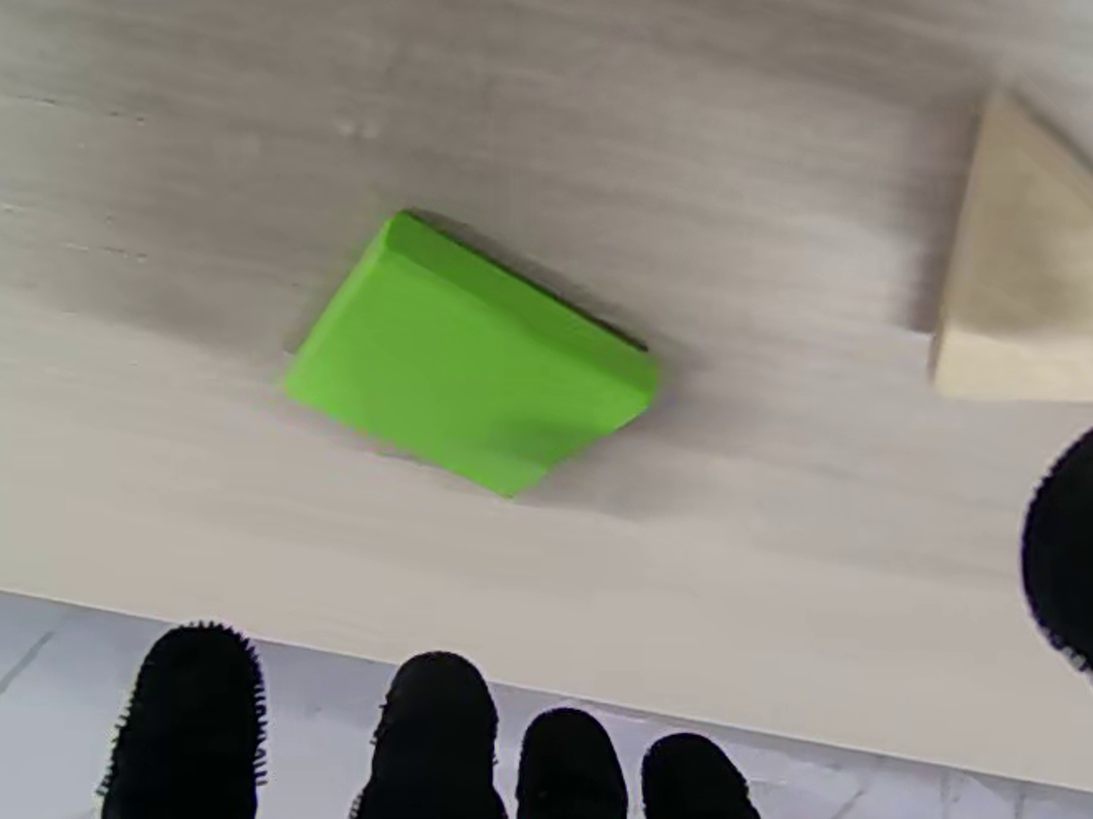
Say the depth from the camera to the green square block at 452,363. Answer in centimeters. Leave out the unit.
14.2
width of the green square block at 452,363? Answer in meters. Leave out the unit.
0.048
